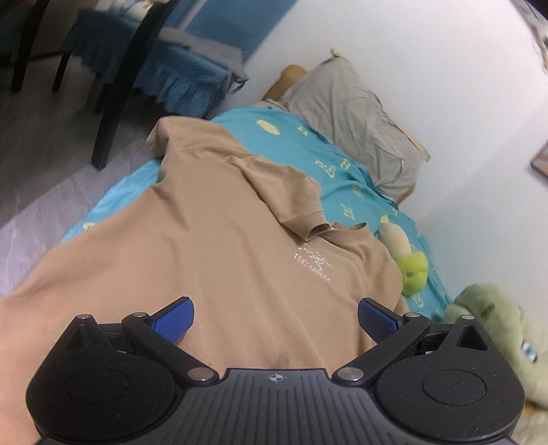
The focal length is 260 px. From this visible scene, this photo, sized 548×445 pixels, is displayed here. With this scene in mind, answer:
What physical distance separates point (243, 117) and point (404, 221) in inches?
33.18

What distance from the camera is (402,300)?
43.1 cm

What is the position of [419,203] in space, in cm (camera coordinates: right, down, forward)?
(82.0, -19.0, 130.2)

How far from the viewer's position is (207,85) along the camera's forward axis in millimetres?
765

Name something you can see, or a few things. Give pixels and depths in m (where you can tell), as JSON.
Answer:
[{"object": "grey pillow", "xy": [360, 116], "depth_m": 0.924}, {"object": "blue bed sheet", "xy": [329, 157]}, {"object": "green plush blanket", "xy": [507, 342]}, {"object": "tan T-shirt", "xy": [219, 240], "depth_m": 0.273}]

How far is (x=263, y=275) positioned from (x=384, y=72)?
1196mm

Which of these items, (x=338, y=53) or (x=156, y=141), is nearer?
(x=156, y=141)

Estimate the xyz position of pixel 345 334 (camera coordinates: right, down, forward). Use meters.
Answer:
(0.088, 0.125, 0.301)

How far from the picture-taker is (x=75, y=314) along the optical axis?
142 mm

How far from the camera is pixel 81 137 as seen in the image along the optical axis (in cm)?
71.1

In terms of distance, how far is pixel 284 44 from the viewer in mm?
963

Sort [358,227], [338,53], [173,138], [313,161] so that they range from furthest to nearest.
[338,53] > [313,161] > [358,227] > [173,138]

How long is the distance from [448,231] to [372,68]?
92.0 cm

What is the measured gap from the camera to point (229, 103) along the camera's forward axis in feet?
3.818

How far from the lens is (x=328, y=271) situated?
1.186 ft

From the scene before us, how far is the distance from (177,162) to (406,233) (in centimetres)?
94.0

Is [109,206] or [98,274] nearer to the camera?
[98,274]

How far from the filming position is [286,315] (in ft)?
0.820
